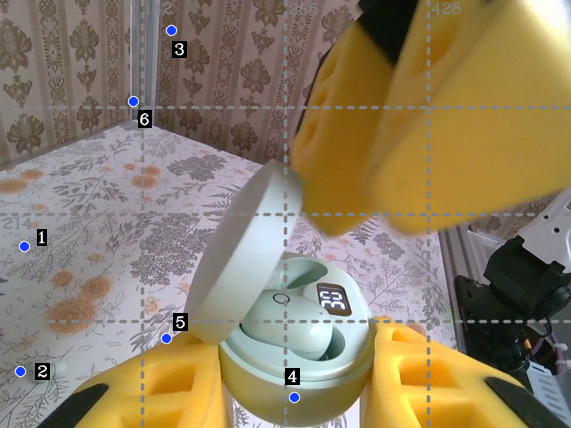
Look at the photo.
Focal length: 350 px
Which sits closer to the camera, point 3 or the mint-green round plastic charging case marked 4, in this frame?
mint-green round plastic charging case marked 4
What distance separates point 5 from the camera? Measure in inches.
14.3
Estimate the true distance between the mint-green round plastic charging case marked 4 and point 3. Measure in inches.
32.8
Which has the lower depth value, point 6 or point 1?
point 1
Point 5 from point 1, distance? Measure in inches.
8.5
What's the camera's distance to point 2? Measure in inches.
11.9
